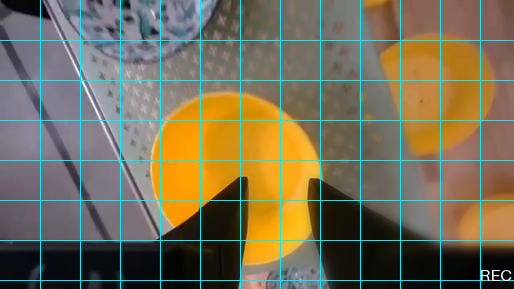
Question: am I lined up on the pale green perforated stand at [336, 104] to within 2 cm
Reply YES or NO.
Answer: NO.

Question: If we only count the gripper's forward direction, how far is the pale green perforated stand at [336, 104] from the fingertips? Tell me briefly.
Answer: 8.4 cm forward.

